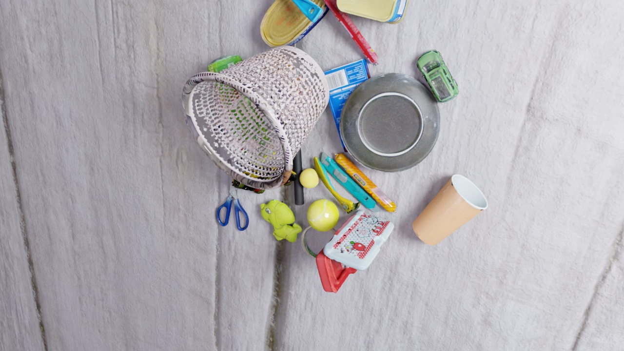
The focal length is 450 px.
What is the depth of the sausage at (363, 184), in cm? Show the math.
Edges: (336, 154), (394, 211)
Actual size parallel to the image plane ≈ 15.9 cm
Size in pixels = sqrt((394 - 336)^2 + (211 - 154)^2) = 81 px
Depth = focal length * actual size / size in pixels = 450 * 15.9 / 81 = 88.3 cm
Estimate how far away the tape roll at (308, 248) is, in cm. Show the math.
Edges: (332, 228), (310, 256)
Actual size parallel to the image plane ≈ 7.6 cm
Size in pixels = sqrt((332 - 310)^2 + (256 - 228)^2) = 36 px
Depth = focal length * actual size / size in pixels = 450 * 7.6 / 36 = 95.0 cm
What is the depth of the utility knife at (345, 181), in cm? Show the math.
Edges: (319, 155), (377, 211)
Actual size parallel to the image plane ≈ 16.0 cm
Size in pixels = sqrt((377 - 319)^2 + (211 - 155)^2) = 81 px
Depth = focal length * actual size / size in pixels = 450 * 16.0 / 81 = 88.9 cm
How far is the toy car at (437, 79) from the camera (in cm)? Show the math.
Edges: (425, 53), (450, 99)
Actual size parallel to the image plane ≈ 9.0 cm
Size in pixels = sqrt((450 - 425)^2 + (99 - 53)^2) = 52 px
Depth = focal length * actual size / size in pixels = 450 * 9.0 / 52 = 77.9 cm
